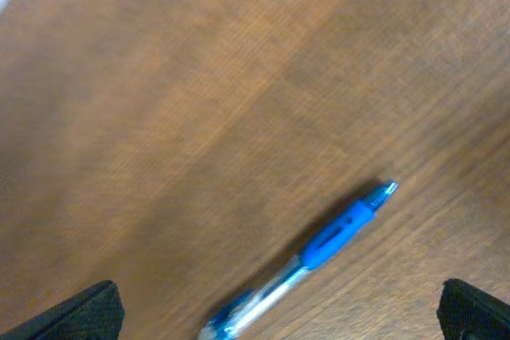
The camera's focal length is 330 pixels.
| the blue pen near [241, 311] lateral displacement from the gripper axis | 2.1 cm to the left |
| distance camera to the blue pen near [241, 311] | 16.9 cm |
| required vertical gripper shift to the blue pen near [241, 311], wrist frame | 6.3 cm down |
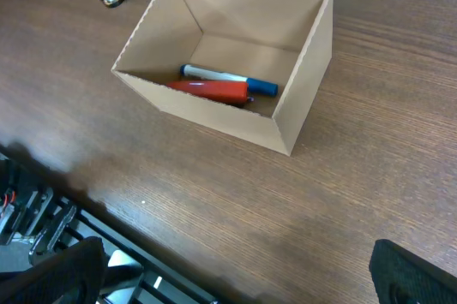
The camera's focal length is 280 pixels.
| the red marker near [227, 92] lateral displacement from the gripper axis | 1.5 cm to the left |
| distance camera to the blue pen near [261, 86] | 33.6 cm |
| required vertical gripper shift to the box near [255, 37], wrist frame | 5.4 cm up |
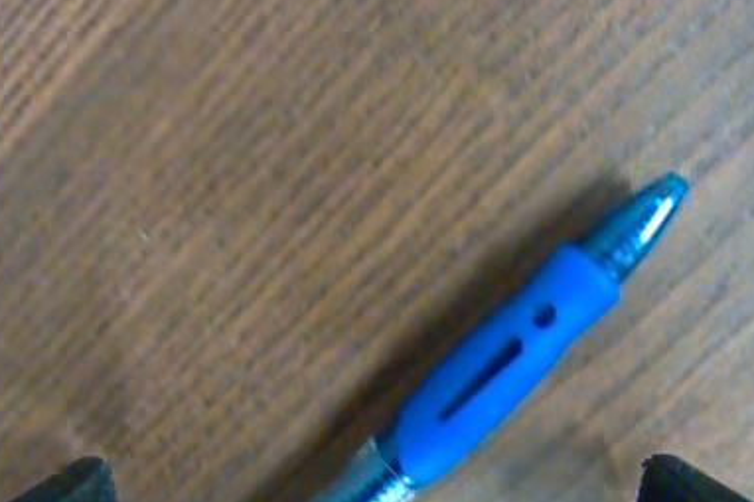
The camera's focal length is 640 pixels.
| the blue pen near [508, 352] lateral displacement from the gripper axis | 1.8 cm to the right |
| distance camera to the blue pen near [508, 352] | 9.0 cm |
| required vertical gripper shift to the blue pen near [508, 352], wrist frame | 2.1 cm up |
